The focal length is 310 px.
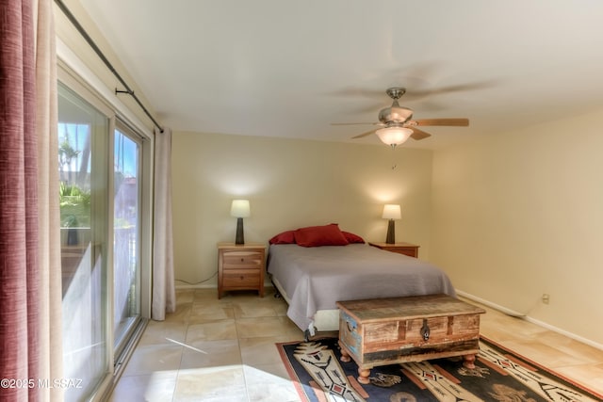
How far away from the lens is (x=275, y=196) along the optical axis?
4695 mm

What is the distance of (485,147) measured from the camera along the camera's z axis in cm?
423

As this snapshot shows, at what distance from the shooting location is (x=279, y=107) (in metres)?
3.19

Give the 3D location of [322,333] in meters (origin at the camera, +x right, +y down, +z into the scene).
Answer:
(0.20, 1.24, 2.89)

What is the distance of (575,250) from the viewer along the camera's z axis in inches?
125

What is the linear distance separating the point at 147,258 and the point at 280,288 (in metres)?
1.56

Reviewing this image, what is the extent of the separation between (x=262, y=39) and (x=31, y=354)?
1807mm

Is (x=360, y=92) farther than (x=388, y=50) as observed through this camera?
Yes

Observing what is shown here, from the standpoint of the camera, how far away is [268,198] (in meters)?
4.66

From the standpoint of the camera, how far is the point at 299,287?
2.86 meters

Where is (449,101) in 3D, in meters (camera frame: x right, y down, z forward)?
(1.37, -0.92, 2.84)

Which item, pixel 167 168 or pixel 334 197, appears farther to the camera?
pixel 334 197

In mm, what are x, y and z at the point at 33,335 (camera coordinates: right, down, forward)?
(-650, 327, 749)

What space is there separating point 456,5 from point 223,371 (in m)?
2.74

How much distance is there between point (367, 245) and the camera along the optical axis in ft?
14.9

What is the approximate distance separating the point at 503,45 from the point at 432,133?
2334mm

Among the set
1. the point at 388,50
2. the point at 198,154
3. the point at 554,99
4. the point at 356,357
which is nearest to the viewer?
the point at 388,50

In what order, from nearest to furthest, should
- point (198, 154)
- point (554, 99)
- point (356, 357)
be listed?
point (356, 357) → point (554, 99) → point (198, 154)

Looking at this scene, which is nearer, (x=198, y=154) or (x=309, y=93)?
(x=309, y=93)

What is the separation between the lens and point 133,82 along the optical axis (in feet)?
8.29

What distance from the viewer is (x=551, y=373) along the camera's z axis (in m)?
2.43

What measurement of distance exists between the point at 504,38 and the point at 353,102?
4.40 ft

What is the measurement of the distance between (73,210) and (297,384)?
5.95 feet
